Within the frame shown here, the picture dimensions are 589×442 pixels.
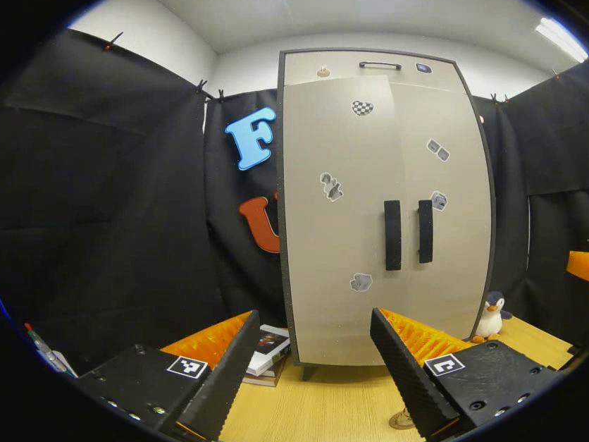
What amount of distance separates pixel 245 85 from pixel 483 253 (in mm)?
1694

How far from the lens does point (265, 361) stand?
590mm

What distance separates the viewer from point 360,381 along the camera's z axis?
0.505m

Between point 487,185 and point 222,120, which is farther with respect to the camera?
point 222,120

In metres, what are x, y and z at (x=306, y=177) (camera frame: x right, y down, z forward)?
(0.023, -0.097, 0.441)

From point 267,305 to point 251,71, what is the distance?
1775 mm

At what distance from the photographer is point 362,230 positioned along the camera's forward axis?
426 millimetres

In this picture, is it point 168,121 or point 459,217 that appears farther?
point 168,121

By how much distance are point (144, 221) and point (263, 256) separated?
62.4cm

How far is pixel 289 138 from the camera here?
449 millimetres

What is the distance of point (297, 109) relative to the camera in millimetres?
439

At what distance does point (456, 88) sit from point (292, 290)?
0.693m

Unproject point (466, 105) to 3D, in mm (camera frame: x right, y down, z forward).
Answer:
(409, -321, 363)

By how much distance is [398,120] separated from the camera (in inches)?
15.72

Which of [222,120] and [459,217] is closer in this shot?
[459,217]

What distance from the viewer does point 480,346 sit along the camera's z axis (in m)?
0.057

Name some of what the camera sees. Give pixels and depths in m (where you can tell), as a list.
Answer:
- tall beige two-door cabinet (337, 238): 0.436 m
- light wooden table (323, 407)
- small penguin toy (490, 317): 0.492 m
- pen (42, 347)

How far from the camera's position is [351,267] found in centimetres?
43.4
